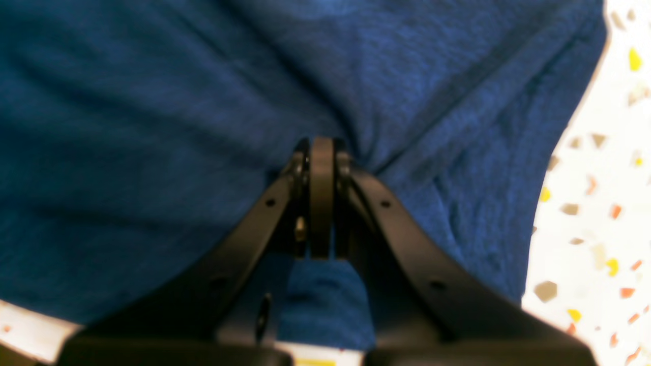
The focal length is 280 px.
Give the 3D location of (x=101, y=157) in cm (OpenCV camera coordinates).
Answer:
(-10.1, -1.2, 12.5)

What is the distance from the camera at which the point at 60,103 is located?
0.118m

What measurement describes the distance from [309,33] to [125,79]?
0.080 m

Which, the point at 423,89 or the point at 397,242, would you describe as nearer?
the point at 397,242

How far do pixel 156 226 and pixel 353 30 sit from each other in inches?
5.09

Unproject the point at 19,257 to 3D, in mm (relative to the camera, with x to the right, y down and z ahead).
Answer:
(-151, 37, 135)

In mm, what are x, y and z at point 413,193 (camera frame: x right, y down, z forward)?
(43, 5, 137)

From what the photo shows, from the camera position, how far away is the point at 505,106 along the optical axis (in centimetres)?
12.7

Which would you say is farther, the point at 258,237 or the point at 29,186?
the point at 29,186

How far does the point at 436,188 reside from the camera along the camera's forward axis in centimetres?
13.8

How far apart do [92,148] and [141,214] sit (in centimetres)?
3.6

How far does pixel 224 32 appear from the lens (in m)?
0.116

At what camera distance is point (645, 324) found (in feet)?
0.545

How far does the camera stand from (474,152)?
13.4cm

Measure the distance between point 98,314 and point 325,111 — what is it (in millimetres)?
158

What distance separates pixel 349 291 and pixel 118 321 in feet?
0.388

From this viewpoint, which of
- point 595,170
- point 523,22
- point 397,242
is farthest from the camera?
point 595,170

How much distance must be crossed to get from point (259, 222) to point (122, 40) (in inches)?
4.07

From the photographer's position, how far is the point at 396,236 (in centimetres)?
7.0

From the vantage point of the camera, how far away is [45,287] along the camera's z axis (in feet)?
0.456

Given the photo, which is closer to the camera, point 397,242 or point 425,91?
point 397,242

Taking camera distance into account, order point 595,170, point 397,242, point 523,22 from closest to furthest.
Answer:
point 397,242 < point 523,22 < point 595,170

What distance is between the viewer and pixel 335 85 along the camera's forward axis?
0.405 ft
